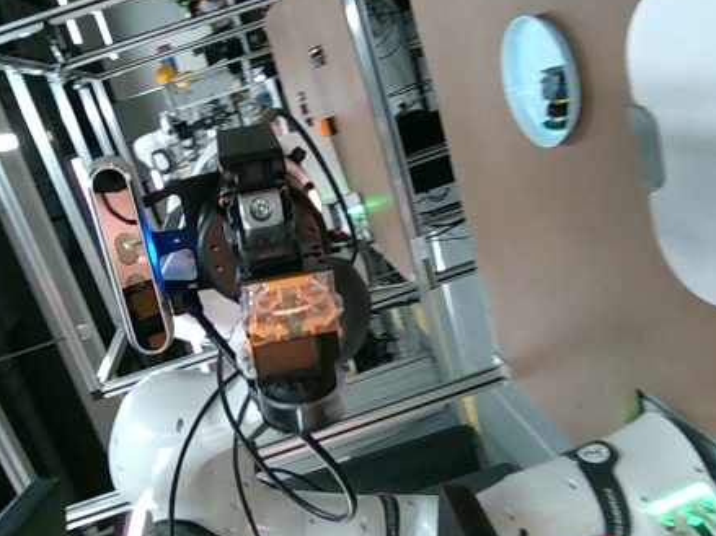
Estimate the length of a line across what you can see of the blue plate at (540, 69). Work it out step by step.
True size ~ 17.9 cm
Edge pixels: (527, 17), (555, 145)
Size in the image = sqrt((555 - 527)**2 + (145 - 17)**2) = 131 px
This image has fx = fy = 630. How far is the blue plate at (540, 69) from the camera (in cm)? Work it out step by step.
Depth = focal length * true size / size in the image = 630 * 17.9 / 131 = 86.1 cm
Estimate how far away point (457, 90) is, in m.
1.229
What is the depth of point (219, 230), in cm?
32.8
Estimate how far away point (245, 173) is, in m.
0.253
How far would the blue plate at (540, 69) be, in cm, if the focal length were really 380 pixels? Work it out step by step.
Depth = focal length * true size / size in the image = 380 * 17.9 / 131 = 51.9 cm
